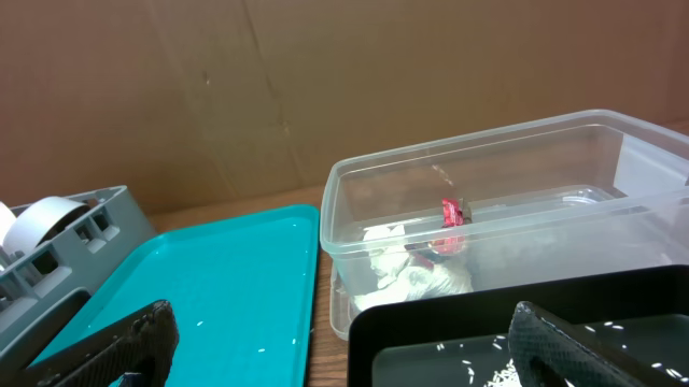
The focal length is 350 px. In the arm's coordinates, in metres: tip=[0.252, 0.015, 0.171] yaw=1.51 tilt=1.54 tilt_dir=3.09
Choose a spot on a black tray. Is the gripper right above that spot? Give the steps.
Black tray: pixel (637, 299)
Where the gripper would land: below the picture
Gap right in the picture ≈ 0.192 m
Gap up in the picture ≈ 0.131 m
Picture right, in the arm's axes = (cos(yaw), sin(yaw)) = (cos(1.51), sin(1.51)) = (0.061, 0.998)
Picture up, in the arm's axes = (-sin(yaw), cos(yaw)) = (-0.998, 0.061)
Move = gap right × picture right + gap up × picture up = 0.192 × (0.061, 0.998) + 0.131 × (-0.998, 0.061) = (-0.119, 0.200) m
Goal = tip + move = (0.252, 0.015) + (-0.119, 0.200) = (0.133, 0.215) m
Length of the move = √((-0.119)² + 0.200²) = 0.233 m
Lined up (within 0.02 m)? 0.233 ≥ 0.02, so no
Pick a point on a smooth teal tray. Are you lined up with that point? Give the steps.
Smooth teal tray: pixel (230, 268)
Where the gripper would land: below the picture
Gap right in the picture ≈ -0.196 m
Gap up in the picture ≈ 0.298 m
Picture right, in the arm's axes = (cos(yaw), sin(yaw)) = (cos(1.51), sin(1.51)) = (0.061, 0.998)
Picture up, in the arm's axes = (-sin(yaw), cos(yaw)) = (-0.998, 0.061)
Move = gap right × picture right + gap up × picture up = -0.196 × (0.061, 0.998) + 0.298 × (-0.998, 0.061) = (-0.309, -0.177) m
Goal = tip + move = (0.252, 0.015) + (-0.309, -0.177) = (-0.057, -0.162) m
Length of the move = √((-0.309)² + (-0.177)²) = 0.356 m
Lined up (within 0.02 m)? 0.356 ≥ 0.02, so no
